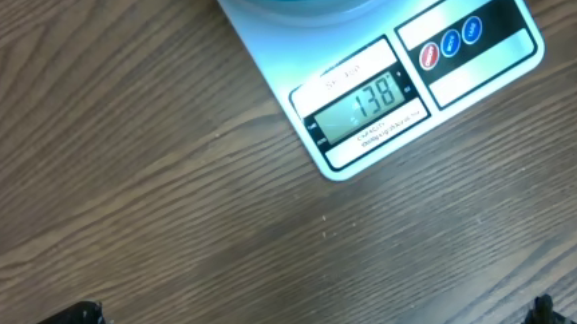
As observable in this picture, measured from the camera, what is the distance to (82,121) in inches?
11.83

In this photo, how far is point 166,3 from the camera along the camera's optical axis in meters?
0.292

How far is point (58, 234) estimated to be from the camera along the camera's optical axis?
11.95 inches

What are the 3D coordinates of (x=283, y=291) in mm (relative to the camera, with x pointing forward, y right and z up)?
(283, -3, -85)

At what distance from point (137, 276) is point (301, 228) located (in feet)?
0.380

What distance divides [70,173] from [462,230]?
26.1 centimetres

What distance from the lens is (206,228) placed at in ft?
0.950

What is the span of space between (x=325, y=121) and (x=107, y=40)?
157 mm

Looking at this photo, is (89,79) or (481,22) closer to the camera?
(481,22)

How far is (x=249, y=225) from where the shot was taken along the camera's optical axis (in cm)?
28.6

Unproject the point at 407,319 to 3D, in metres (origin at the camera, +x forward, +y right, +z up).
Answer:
(0.272, 0.077, -0.101)

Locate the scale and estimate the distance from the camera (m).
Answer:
(477, 72), 0.250 m

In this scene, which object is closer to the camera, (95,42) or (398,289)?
(398,289)

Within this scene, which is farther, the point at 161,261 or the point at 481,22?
the point at 161,261

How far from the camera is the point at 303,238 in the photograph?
0.281m

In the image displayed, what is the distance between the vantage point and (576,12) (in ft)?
0.843

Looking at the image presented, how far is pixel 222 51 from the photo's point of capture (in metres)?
0.287

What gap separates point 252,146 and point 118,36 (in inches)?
4.54
